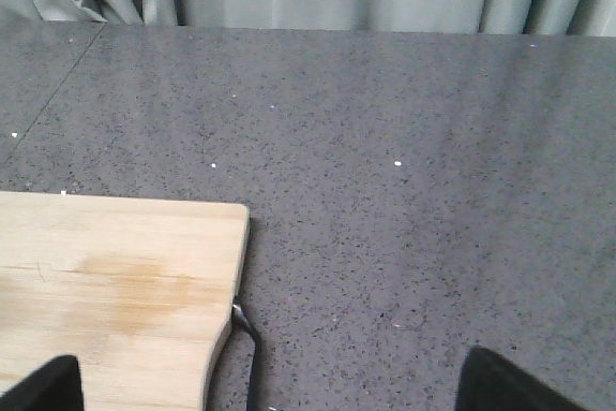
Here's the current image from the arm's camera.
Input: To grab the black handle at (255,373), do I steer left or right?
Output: left
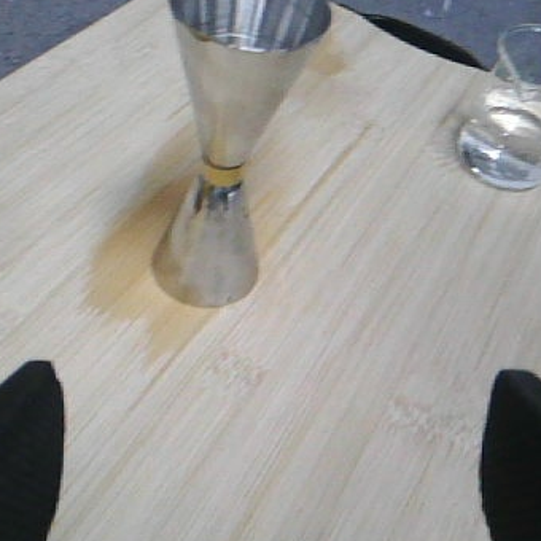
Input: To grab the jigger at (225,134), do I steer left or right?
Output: left
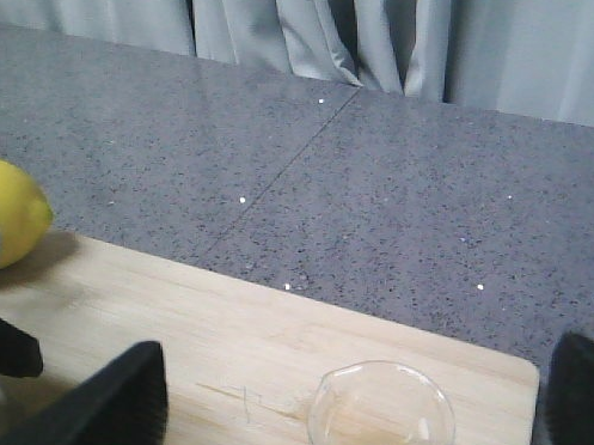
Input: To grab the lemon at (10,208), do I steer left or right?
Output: left
